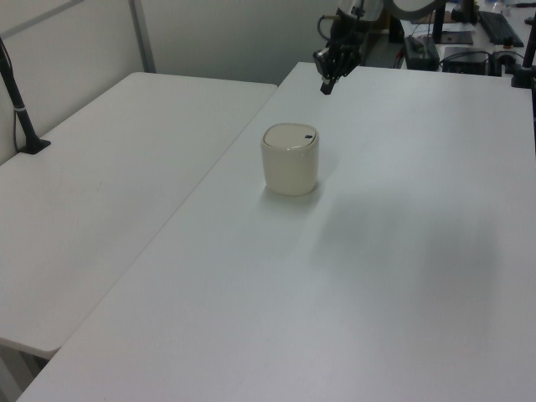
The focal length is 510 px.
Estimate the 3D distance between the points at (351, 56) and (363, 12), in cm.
11.1
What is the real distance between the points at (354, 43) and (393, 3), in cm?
16.4
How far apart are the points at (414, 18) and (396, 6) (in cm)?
3.8
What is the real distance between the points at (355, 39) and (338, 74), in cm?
9.6
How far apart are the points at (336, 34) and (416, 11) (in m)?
0.197
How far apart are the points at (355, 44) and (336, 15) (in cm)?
6.7
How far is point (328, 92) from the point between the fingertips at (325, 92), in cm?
1.2
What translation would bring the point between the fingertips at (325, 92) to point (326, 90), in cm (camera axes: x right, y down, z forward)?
0.0, -0.1, -1.3
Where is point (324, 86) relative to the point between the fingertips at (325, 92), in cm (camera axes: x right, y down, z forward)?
-0.4, -0.8, -2.1
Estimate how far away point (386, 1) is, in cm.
85.3
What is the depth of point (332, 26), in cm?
100.3
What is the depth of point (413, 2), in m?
0.823
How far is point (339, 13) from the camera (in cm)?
99.1
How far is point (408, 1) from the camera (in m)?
0.825
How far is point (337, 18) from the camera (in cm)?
98.8
